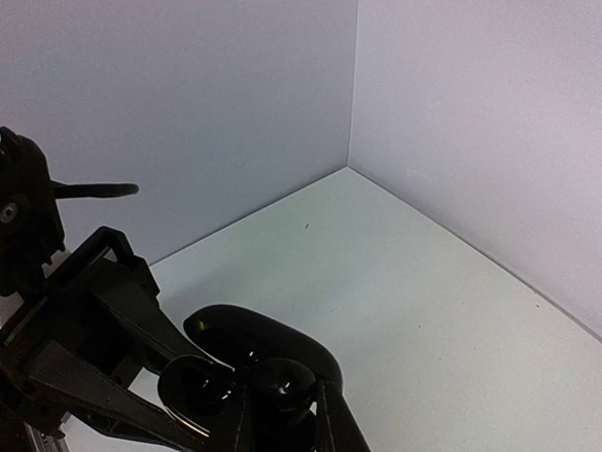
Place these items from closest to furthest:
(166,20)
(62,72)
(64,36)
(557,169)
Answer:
(64,36) → (62,72) → (166,20) → (557,169)

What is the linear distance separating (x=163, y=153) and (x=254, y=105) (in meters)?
0.168

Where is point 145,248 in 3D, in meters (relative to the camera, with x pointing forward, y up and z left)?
(0.544, -0.038, 0.255)

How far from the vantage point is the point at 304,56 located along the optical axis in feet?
1.822

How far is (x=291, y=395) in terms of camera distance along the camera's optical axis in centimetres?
9.1

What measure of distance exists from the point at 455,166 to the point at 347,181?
24.0cm

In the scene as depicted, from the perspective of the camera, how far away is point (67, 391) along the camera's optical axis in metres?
0.100

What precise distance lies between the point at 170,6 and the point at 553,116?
0.541m

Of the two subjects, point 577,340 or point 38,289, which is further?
point 577,340

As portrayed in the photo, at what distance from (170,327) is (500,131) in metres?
0.543

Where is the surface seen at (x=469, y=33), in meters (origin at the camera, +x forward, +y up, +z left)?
(0.442, 0.290, -0.259)

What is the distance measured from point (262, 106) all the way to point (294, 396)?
53.1cm

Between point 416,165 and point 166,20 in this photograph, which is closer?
point 166,20

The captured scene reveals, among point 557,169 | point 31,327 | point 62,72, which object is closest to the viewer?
point 31,327

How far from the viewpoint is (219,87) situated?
1.592 ft

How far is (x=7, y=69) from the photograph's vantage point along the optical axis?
273mm

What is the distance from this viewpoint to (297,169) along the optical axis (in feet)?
2.287

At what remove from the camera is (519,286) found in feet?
1.736

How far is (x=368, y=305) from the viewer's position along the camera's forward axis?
51.4 centimetres

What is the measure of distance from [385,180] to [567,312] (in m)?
0.457

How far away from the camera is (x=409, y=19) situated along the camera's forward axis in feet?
1.667

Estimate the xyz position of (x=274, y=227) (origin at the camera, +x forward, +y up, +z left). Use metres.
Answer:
(0.640, -0.002, 0.048)
